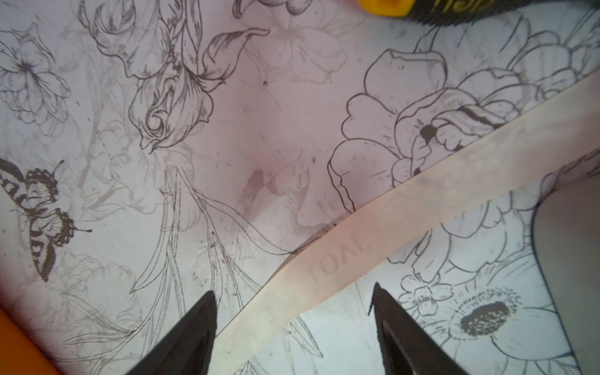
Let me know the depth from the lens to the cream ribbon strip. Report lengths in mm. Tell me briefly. Its depth is about 105 mm.
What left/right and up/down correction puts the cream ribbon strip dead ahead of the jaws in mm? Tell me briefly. Translate 52 mm right and 27 mm up.
